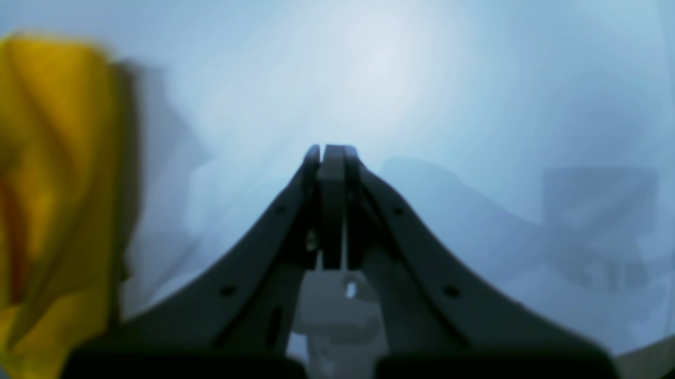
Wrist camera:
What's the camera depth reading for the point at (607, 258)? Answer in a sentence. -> The depth at the point at (607, 258) is 16.2 cm.
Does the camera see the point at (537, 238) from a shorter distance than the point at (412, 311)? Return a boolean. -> false
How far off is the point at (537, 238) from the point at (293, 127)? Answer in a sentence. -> The distance separating the point at (293, 127) and the point at (537, 238) is roughly 15.6 cm.
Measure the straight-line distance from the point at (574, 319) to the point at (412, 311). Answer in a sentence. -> The distance separating the point at (574, 319) and the point at (412, 311) is roughly 16.9 cm.
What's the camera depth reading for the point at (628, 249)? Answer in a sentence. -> Seen from the camera, the point at (628, 249) lies at a depth of 16.0 cm.
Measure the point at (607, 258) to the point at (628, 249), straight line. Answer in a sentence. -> The actual distance between the point at (607, 258) and the point at (628, 249) is close to 1.2 cm.
